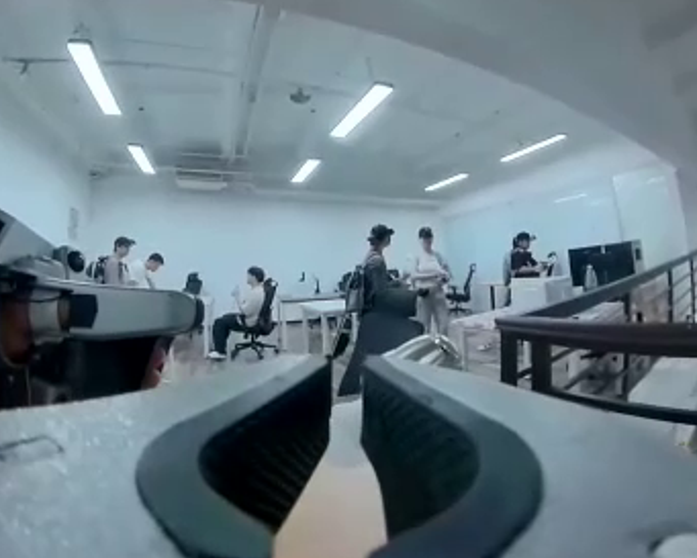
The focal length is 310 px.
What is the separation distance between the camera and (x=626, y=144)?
3600 mm

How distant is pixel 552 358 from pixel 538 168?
17.034 feet

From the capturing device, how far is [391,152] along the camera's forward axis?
5.424m

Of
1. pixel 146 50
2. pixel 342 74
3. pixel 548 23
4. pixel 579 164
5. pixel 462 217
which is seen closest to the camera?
pixel 548 23

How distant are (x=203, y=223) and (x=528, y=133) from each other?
6298 mm

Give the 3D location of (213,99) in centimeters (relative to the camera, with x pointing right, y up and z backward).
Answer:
(-174.9, 220.8, -327.6)

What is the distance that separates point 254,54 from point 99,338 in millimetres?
3379

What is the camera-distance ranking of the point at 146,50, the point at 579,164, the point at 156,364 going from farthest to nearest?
1. the point at 579,164
2. the point at 146,50
3. the point at 156,364

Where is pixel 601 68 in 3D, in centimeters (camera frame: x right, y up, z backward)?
(181.1, 135.2, -145.8)

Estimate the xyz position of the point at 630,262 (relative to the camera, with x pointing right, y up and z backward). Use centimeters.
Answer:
(309.3, 0.8, -275.3)

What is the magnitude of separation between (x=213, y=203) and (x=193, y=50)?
10.118 ft

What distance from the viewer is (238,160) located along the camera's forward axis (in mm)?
5131

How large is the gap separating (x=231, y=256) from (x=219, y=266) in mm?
287

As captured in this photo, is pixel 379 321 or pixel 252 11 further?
pixel 252 11

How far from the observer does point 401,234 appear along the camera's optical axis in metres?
6.216

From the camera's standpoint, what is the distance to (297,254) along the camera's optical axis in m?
5.694

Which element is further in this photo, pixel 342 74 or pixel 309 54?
pixel 342 74

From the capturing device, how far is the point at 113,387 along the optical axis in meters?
0.186

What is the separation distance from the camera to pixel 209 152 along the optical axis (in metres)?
4.908

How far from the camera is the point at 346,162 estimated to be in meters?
5.465

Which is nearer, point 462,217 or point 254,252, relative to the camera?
point 254,252

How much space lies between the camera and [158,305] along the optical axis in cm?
17.9

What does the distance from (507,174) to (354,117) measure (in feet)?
13.515
